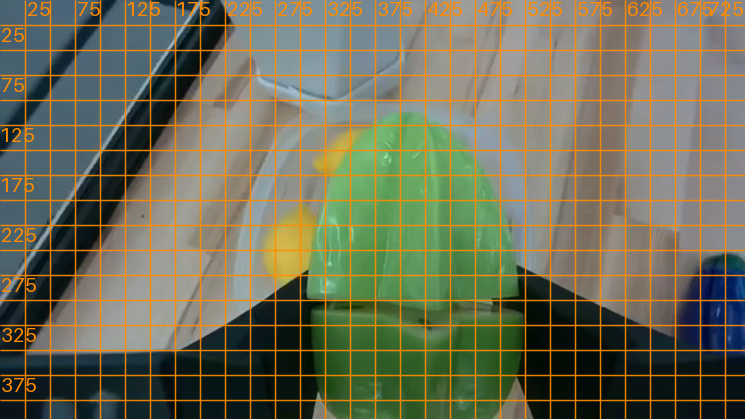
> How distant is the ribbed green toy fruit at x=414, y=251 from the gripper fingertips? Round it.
roughly 3 cm
